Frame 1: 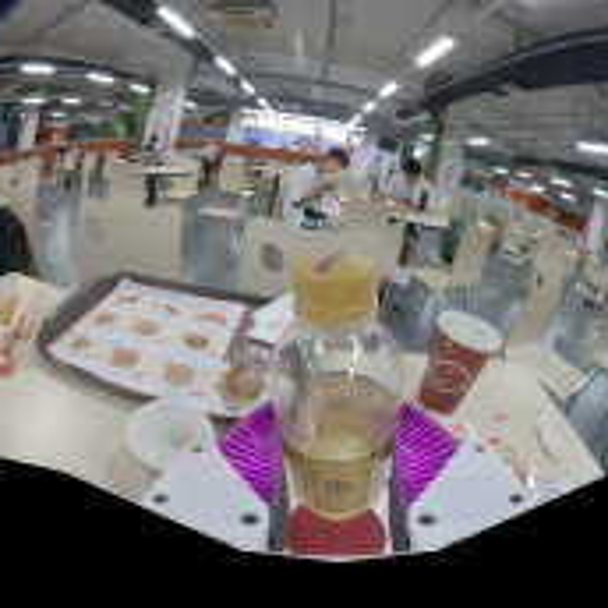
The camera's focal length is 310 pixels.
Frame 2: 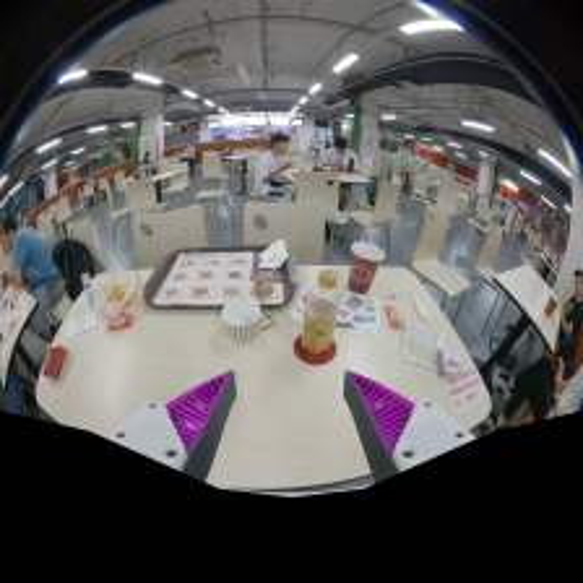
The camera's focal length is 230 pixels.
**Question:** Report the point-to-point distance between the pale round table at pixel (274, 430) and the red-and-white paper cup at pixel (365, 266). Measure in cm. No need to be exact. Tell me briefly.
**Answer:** About 43 cm.

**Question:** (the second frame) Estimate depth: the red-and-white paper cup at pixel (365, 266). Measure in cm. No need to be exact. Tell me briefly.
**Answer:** Roughly 55 cm.

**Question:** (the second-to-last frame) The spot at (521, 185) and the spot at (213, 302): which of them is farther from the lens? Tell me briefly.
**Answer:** The spot at (521, 185) is farther.

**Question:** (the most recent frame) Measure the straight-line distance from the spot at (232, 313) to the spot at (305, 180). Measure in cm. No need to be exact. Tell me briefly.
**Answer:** I'd say 151 cm.

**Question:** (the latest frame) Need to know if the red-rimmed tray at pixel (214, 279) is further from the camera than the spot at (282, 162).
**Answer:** no

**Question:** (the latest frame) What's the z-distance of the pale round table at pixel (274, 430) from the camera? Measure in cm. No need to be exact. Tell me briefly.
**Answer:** It's 32 cm away.

